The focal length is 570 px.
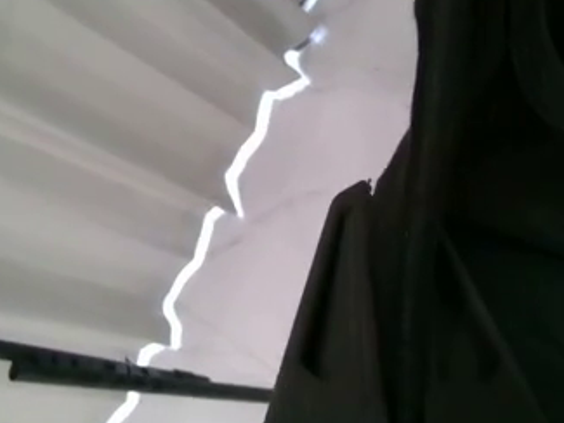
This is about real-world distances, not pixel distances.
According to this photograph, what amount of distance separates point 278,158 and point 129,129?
403mm

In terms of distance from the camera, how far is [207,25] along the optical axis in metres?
1.450

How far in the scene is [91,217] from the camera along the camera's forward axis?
1426 millimetres

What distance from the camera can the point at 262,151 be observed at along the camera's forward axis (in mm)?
1634

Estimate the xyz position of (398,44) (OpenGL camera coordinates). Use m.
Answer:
(0.301, 0.432, -1.442)

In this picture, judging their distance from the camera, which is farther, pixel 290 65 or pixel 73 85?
pixel 290 65

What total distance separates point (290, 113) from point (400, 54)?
1.170 feet

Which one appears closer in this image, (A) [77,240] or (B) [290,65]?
(A) [77,240]

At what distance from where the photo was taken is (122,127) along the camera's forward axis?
140.8 centimetres

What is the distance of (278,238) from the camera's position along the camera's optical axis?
58.73 inches

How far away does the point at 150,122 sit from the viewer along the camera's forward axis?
1.454 m

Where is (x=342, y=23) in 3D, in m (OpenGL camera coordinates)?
(0.175, 0.536, -1.607)

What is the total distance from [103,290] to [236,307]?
13.67 inches

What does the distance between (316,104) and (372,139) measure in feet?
0.780

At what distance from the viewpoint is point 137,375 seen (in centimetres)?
75.2

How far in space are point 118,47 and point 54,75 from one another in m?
0.160

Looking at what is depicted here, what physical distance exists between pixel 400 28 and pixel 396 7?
8.1 centimetres

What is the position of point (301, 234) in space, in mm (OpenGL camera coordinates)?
(51, -60, -1439)

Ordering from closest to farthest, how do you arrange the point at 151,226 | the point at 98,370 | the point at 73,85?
the point at 98,370 → the point at 73,85 → the point at 151,226

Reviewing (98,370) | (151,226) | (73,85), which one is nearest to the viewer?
(98,370)

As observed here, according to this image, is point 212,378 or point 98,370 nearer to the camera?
point 98,370

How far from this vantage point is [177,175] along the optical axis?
1524mm

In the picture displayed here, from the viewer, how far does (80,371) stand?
694 mm
